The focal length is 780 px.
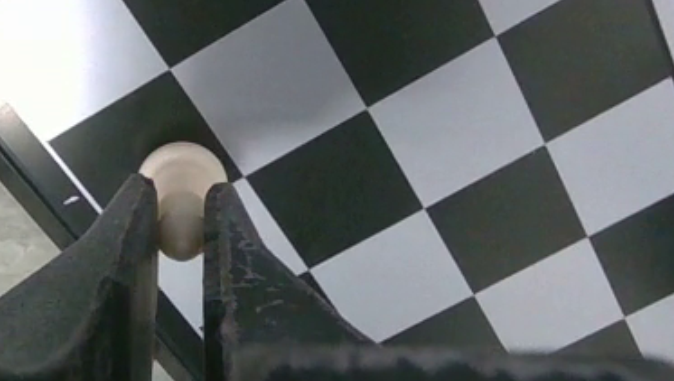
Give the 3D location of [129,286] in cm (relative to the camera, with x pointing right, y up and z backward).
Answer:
(-2.5, -1.1, -9.2)

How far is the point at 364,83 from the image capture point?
0.172m

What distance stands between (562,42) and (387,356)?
15.5 cm

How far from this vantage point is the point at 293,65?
0.545ft

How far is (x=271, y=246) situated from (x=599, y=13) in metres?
0.090

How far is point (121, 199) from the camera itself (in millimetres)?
128

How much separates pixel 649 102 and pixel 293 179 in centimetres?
8.4

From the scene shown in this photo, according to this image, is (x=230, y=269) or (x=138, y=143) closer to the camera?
(x=230, y=269)

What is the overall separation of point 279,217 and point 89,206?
4.4 centimetres

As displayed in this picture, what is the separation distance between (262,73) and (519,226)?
7.7 centimetres

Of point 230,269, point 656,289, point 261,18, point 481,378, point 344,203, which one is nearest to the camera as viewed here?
point 481,378

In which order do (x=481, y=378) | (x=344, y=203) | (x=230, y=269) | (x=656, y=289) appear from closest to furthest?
(x=481, y=378) < (x=230, y=269) < (x=344, y=203) < (x=656, y=289)

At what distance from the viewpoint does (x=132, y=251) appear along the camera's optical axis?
0.104 metres

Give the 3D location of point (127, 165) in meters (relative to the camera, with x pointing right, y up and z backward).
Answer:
(-0.047, 0.005, -0.170)

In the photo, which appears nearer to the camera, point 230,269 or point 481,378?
point 481,378

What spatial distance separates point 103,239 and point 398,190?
0.309ft

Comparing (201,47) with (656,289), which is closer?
(201,47)

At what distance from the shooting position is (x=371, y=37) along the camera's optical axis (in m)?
0.167

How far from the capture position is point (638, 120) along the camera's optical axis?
0.632 ft

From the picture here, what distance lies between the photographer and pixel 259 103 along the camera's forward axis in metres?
0.169

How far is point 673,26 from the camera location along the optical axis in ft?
0.595

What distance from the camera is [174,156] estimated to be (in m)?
0.163

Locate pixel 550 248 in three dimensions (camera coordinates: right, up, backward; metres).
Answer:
(0.052, -0.014, -0.207)
